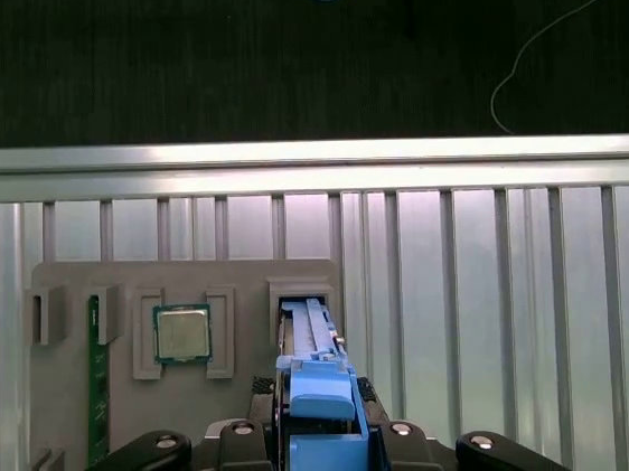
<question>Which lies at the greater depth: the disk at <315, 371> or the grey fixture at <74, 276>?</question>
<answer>the grey fixture</answer>
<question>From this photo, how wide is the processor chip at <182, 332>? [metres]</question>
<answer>~0.036 m</answer>
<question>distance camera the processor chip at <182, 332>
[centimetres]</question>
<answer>~28.3 cm</answer>
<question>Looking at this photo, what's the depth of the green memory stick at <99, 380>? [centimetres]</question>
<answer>~27.8 cm</answer>
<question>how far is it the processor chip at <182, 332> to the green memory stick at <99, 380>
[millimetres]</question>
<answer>~60 mm</answer>
